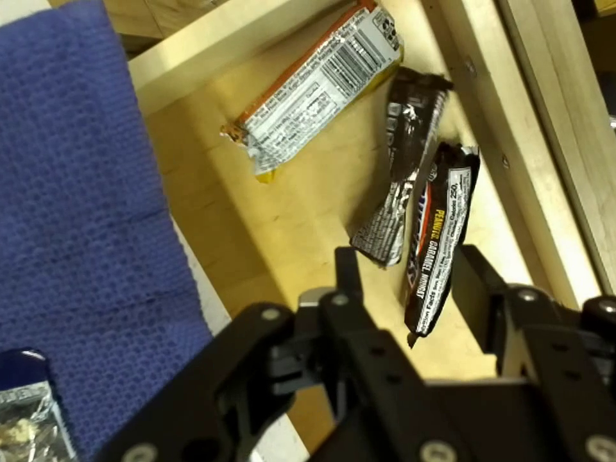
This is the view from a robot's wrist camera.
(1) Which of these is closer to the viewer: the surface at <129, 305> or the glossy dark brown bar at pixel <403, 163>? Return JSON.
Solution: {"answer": "surface at <129, 305>"}
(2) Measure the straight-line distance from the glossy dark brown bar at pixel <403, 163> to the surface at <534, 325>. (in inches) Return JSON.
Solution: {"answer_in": 7.4}
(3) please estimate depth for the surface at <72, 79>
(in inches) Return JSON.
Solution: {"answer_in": 6.7}
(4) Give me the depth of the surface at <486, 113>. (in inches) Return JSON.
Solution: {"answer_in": 10.6}
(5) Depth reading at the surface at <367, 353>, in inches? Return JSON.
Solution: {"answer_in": 3.7}
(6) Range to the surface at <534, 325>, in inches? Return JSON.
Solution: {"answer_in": 4.1}
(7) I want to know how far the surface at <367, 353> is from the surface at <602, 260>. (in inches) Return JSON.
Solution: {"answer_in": 6.2}
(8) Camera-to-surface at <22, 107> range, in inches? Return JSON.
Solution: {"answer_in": 6.8}
